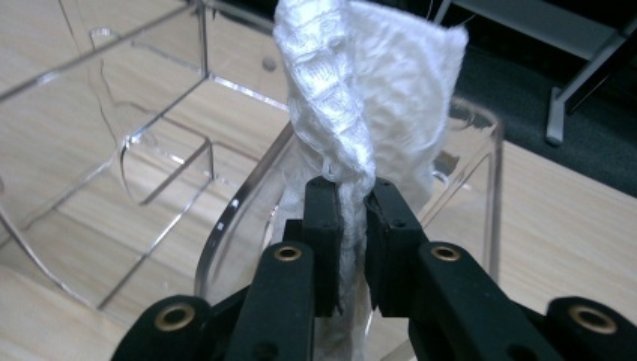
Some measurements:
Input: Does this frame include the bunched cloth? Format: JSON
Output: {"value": true}
